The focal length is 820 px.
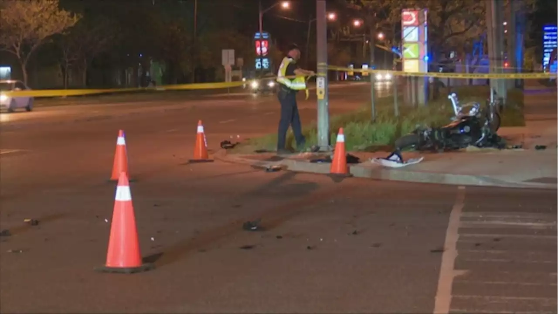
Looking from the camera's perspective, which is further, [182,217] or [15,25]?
[15,25]

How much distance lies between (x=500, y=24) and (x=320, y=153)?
13.8 metres

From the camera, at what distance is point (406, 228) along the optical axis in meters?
9.35

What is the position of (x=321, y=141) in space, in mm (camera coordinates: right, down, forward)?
(850, -309, 16391)

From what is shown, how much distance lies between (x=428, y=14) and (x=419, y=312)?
23929mm

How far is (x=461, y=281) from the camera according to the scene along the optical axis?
6.96 metres

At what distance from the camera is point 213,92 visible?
66875 millimetres

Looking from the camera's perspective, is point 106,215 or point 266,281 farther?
point 106,215

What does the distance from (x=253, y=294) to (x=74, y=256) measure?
2.31 meters

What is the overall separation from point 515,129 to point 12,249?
14994mm

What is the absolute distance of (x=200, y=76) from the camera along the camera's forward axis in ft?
251

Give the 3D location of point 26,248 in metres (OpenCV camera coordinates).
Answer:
(-2.58, 0.94, 8.39)

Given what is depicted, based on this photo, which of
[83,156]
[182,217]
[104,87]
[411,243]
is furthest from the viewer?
[104,87]

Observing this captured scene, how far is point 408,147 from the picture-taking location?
643 inches

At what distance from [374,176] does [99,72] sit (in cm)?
5624

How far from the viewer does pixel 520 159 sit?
1474cm

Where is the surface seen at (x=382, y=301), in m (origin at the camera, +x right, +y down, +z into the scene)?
(0.81, 1.12, 6.39)

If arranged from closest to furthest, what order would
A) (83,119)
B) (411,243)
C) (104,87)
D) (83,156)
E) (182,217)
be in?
(411,243) → (182,217) → (83,156) → (83,119) → (104,87)

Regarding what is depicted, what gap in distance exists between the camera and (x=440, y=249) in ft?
26.9

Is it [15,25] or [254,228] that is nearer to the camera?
[254,228]

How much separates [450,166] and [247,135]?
31.6 feet

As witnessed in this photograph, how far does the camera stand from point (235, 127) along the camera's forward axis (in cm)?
2566

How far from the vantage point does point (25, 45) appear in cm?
5359
